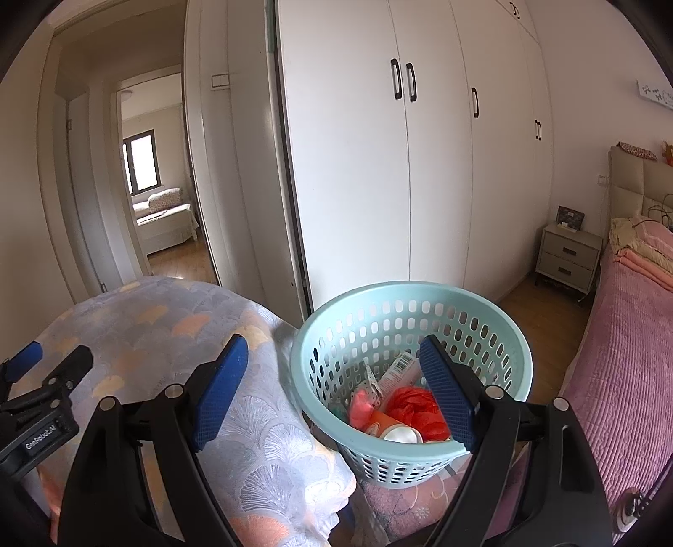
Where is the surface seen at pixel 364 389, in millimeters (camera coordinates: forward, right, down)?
(349, 42, 170)

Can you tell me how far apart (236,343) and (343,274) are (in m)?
0.555

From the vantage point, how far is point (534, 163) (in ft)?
3.752

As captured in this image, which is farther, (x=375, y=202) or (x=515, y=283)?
(x=515, y=283)

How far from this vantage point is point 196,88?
0.729 m

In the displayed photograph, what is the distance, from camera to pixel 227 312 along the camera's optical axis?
313mm

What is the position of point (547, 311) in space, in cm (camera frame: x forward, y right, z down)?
(121.8, 133.8, 24.3)

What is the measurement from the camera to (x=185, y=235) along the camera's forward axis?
3217 mm

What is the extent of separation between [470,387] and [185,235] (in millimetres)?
3853

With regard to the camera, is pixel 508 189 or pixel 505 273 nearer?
pixel 508 189

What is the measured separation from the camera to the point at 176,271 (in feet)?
8.149

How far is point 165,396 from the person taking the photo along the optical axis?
67 millimetres

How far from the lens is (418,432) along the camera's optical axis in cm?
23.7

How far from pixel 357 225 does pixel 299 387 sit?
1.577ft

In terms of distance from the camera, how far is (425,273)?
0.865 m

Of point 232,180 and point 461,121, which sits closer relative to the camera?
point 461,121

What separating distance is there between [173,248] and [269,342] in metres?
3.627

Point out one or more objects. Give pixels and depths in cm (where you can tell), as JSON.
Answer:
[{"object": "barcode", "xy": [400, 366], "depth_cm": 37.3}, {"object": "crumpled red plastic bag", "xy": [414, 406], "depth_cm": 29.8}, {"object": "pink wrapper", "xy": [361, 410], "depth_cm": 30.7}, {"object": "open doorway", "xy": [156, 176], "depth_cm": 375.9}, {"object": "pink ribbed bedspread", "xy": [623, 362]}, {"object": "padded beige headboard", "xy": [631, 181]}]
